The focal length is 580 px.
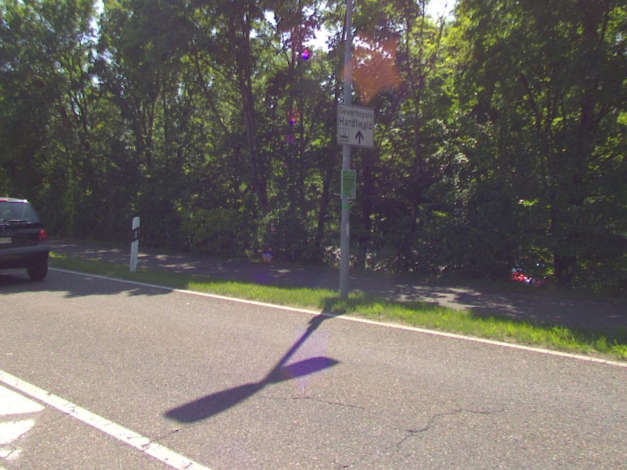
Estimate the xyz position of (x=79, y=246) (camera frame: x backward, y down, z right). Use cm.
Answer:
(-898, 18, -368)

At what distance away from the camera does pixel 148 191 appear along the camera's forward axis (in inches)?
814

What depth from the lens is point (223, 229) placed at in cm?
1750

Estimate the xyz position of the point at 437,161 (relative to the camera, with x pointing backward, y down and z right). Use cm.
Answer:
(-1393, -170, 293)

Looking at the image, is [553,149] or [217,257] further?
[217,257]

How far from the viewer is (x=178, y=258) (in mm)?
17160

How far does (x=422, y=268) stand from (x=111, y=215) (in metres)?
13.1

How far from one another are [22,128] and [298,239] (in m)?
14.1

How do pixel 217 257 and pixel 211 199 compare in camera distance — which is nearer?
pixel 217 257

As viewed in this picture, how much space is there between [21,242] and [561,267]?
427 inches

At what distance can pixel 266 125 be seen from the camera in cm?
2145

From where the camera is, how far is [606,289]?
11355 millimetres

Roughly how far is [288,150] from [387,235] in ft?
12.7

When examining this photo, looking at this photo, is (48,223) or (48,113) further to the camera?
(48,113)

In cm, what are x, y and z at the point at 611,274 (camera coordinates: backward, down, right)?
(-1134, 68, 550)

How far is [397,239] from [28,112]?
16.0 m

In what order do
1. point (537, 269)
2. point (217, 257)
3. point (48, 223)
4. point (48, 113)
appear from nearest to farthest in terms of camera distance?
point (48, 223) → point (537, 269) → point (217, 257) → point (48, 113)

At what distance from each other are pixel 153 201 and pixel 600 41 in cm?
1502

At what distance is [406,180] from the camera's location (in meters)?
14.6

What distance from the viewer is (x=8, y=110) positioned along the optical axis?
2130 centimetres

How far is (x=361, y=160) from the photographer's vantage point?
15.9m

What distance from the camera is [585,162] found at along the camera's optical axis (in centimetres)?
1102

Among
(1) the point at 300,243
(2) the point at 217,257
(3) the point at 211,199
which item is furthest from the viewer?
(3) the point at 211,199
